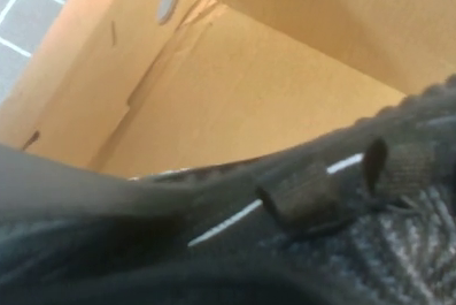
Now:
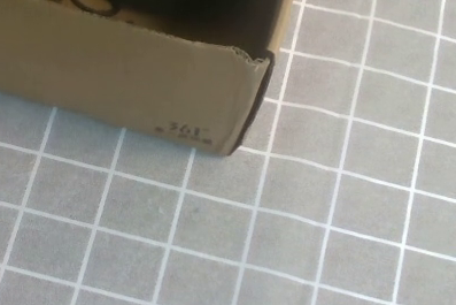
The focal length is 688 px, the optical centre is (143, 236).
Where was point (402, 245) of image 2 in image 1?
out of view
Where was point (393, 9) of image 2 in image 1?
out of view
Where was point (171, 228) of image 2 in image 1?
out of view
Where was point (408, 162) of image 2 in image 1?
out of view
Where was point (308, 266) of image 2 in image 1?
out of view
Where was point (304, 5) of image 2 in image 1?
out of view
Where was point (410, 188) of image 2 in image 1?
out of view
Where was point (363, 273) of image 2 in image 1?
out of view
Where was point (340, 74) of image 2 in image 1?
out of view
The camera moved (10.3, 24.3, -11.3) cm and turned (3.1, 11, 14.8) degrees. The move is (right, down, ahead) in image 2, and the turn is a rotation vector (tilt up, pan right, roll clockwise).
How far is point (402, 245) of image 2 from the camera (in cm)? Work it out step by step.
Match in image 1: out of view, so can't triangulate
Estimated depth ≈ 44.4 cm
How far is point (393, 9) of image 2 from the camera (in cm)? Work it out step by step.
Match in image 1: out of view, so can't triangulate
Estimated depth ≈ 49.4 cm
